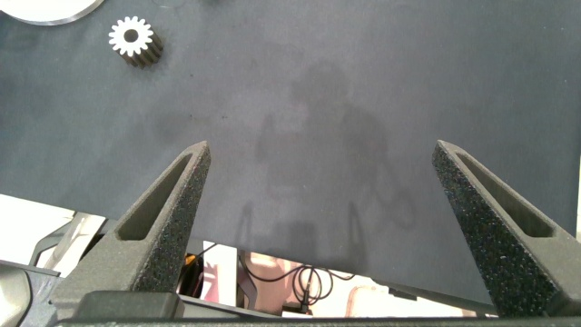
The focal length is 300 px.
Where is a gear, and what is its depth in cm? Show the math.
Location: (136, 41)
Opposite edges: (121, 57), (150, 28)
Span in the image = sqrt((150 - 121)^2 + (57 - 28)^2) = 41 px
True span ≈ 3.9 cm
Depth = focal length * true span / span in the image = 300 * 3.9 / 41 = 28.5 cm
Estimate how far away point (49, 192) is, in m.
0.28
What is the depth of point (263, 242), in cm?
28.4
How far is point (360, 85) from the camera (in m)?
0.31
